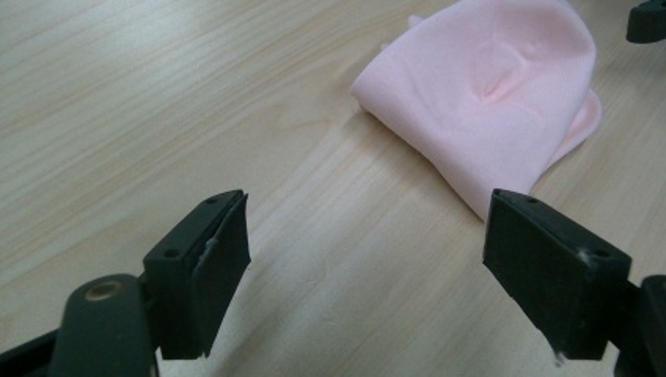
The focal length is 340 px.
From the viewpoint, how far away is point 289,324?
0.393ft

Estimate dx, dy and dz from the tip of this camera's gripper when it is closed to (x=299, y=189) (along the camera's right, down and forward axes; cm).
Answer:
(-2.4, -0.7, 2.8)

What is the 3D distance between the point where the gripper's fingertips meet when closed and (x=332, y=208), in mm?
28

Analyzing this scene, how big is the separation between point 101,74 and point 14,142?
1.76 inches

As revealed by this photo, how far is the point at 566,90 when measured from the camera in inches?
5.77

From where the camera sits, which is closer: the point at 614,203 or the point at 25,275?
the point at 25,275

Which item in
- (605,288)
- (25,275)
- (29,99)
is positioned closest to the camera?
(605,288)

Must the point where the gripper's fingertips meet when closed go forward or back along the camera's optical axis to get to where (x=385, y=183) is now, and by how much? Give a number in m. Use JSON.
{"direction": "forward", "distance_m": 0.033}

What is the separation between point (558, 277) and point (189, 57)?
172mm

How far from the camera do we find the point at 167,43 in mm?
168

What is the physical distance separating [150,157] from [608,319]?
15.5 cm

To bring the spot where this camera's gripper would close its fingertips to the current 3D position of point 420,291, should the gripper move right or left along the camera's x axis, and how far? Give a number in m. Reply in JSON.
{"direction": "right", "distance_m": 0.023}

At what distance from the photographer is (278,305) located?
0.122m

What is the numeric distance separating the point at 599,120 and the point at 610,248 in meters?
0.128

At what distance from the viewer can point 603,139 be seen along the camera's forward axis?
16.8 centimetres

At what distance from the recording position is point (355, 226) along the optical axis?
137 millimetres

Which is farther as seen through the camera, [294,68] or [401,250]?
[294,68]

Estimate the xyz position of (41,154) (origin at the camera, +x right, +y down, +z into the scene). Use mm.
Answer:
(-118, -14, 137)

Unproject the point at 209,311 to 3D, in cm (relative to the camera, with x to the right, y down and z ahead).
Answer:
(-2.6, 2.6, 7.2)

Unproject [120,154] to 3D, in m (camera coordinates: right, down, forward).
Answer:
(-0.088, -0.014, 0.141)

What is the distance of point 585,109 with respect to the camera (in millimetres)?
162

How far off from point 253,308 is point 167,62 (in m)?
0.123

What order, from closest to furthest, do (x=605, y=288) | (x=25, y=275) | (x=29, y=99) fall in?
1. (x=605, y=288)
2. (x=25, y=275)
3. (x=29, y=99)

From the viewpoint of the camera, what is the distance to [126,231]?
128 mm

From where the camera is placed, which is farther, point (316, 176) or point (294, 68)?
point (294, 68)

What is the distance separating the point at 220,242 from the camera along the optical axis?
0.253 ft
